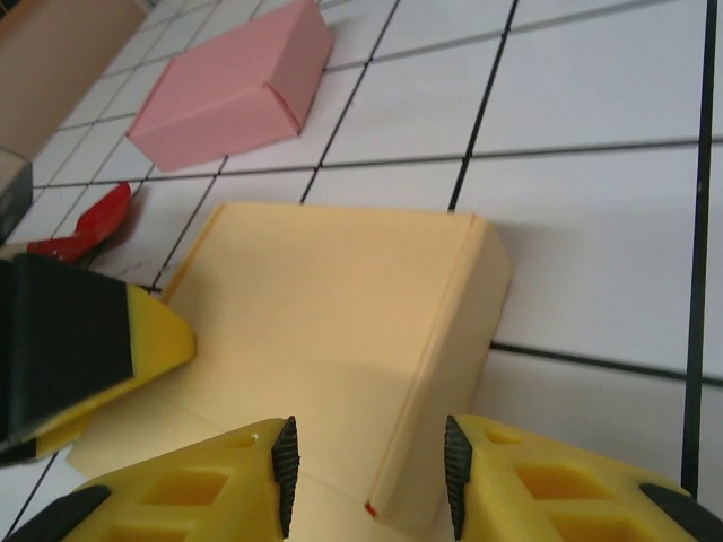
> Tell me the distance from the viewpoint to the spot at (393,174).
25 centimeters
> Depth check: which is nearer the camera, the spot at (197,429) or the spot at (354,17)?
the spot at (197,429)
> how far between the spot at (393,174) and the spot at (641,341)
15 centimeters
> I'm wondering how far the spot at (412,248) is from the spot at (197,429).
11 centimeters
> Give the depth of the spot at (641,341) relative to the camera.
15 centimeters
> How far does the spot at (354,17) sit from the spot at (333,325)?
31 centimeters
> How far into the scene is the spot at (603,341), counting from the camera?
16 centimeters
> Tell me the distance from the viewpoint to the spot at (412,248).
16 centimeters
